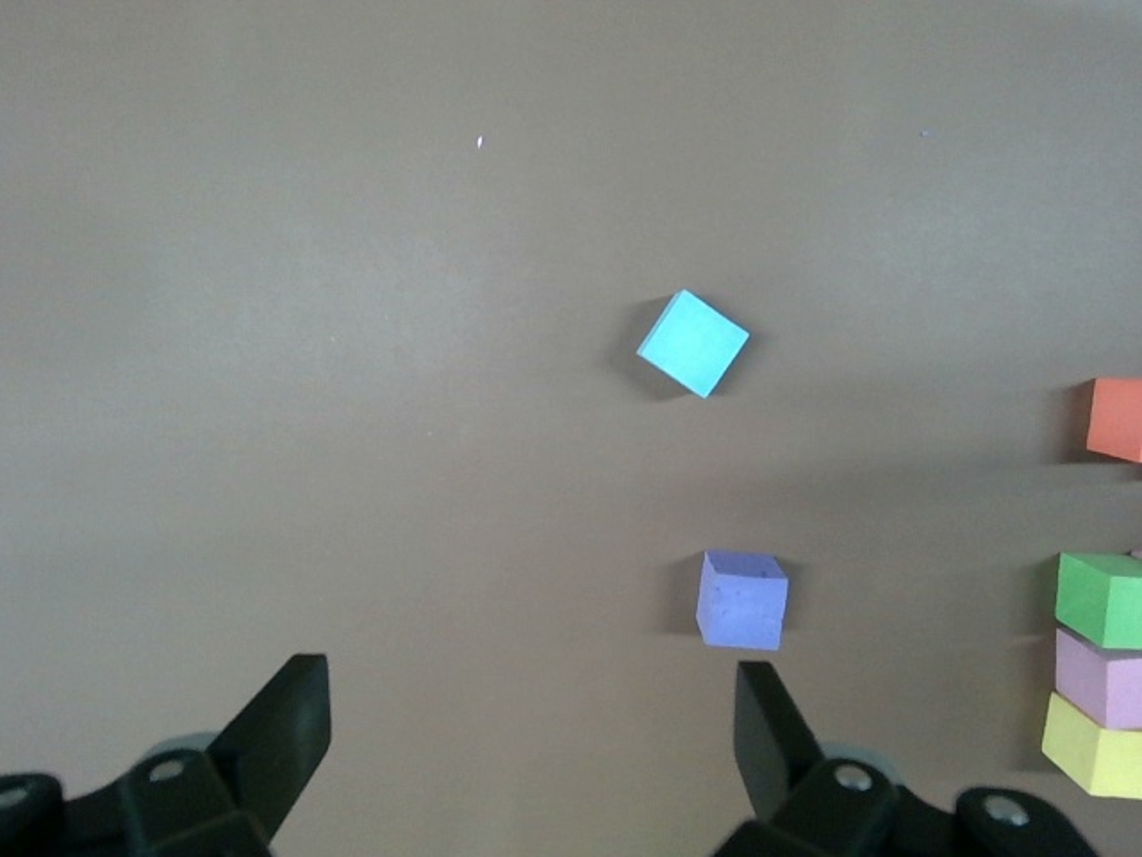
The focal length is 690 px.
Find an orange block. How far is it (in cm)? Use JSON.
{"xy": [1116, 411], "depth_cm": 54.7}
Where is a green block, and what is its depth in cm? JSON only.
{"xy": [1100, 584], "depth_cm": 55.3}
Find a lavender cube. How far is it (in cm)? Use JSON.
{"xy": [743, 593], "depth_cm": 55.1}
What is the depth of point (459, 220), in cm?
57.5
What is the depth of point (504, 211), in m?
0.573
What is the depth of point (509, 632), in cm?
62.5
